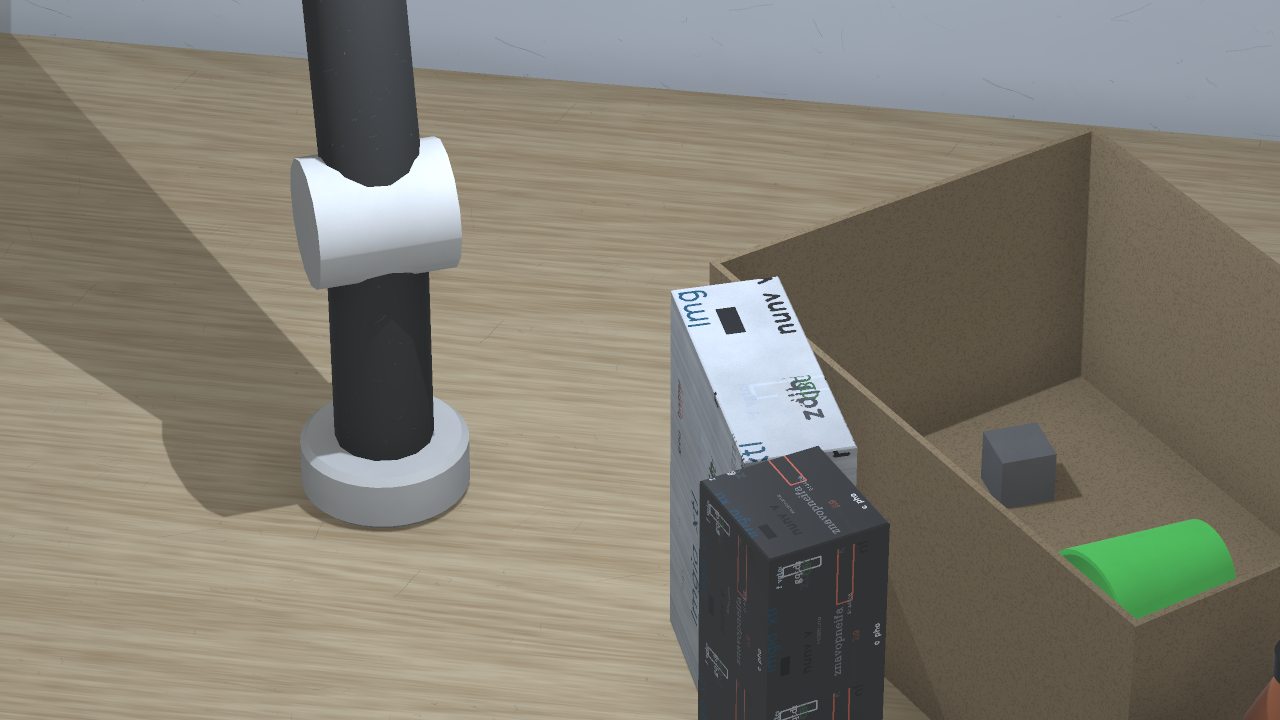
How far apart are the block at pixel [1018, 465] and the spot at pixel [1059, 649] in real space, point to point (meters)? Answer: About 0.29 m apart.
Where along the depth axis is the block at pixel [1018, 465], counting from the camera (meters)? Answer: Roughly 2.62 m from the viewpoint.
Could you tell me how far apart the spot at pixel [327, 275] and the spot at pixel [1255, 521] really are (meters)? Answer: That's roughly 0.54 m.
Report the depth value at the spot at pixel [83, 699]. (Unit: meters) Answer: It's about 2.50 m away.
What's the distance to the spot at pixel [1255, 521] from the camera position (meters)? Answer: It's about 2.62 m away.
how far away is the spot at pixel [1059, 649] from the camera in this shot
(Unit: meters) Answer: About 2.34 m from the camera.
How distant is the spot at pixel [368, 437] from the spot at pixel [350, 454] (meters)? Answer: Looks like 0.02 m.
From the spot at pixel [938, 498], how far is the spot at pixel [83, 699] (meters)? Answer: 0.47 m or so.
